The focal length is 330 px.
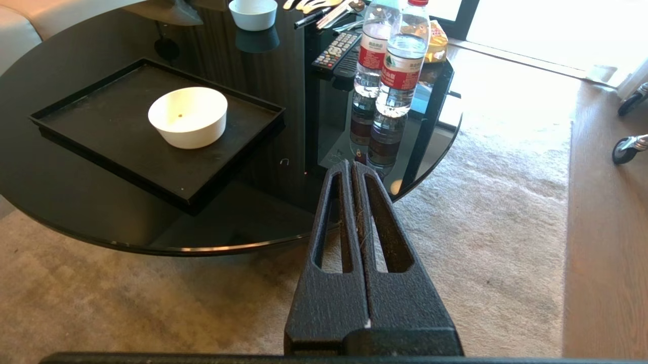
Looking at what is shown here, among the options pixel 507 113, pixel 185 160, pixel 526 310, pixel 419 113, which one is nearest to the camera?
pixel 185 160

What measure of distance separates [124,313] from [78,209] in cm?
44.4

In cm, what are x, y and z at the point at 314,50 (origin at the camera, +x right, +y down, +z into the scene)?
(-2.6, -31.7, 76.0)

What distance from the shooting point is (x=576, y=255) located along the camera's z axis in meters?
0.922

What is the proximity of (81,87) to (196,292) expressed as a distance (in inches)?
20.10

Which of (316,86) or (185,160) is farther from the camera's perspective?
(316,86)

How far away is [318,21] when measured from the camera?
0.854 m

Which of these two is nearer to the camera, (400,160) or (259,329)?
(400,160)

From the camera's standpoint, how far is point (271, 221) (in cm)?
43.5

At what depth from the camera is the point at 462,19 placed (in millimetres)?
1674

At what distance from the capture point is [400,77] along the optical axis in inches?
21.08

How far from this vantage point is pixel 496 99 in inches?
54.89

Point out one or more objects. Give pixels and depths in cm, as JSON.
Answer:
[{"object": "dish", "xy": [188, 117], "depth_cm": 56.5}, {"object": "tray", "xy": [101, 117], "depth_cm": 56.3}]

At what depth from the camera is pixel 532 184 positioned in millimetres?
1085

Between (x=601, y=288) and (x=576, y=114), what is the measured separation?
0.834 metres

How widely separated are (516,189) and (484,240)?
262 mm

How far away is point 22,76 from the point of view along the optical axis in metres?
0.641

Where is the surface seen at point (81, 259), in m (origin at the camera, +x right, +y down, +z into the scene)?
(-0.638, 0.192, 0.852)
